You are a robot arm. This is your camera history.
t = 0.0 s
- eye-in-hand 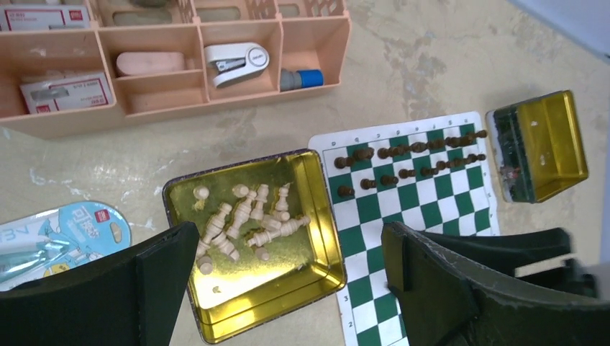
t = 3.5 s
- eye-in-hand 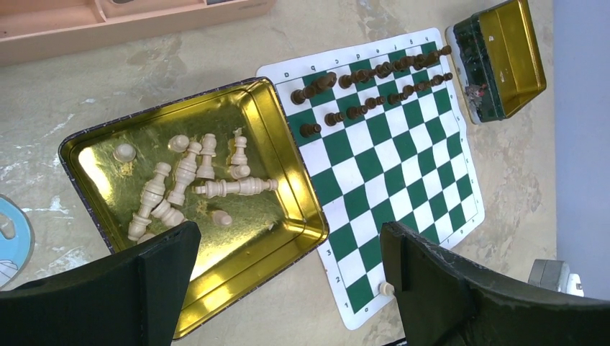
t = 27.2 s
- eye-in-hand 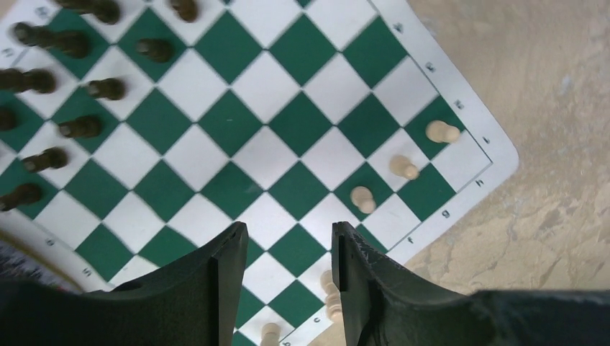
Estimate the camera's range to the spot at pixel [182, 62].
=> It's roughly 21.6cm from the lens.
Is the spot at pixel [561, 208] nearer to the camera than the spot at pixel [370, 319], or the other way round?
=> That would be the spot at pixel [370, 319].
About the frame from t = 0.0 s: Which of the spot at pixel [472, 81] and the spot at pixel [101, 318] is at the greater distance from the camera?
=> It's the spot at pixel [472, 81].
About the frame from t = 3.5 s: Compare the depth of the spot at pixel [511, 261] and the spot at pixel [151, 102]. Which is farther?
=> The spot at pixel [511, 261] is the more distant one.
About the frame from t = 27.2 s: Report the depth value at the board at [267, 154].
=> It's 23.6cm away.
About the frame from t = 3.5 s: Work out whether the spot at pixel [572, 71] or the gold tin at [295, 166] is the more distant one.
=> That's the spot at pixel [572, 71].
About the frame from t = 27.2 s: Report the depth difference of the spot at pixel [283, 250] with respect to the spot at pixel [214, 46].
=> The spot at pixel [283, 250] sits 4.4cm further back.
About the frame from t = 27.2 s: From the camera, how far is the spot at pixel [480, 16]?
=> Close to 22.1cm.
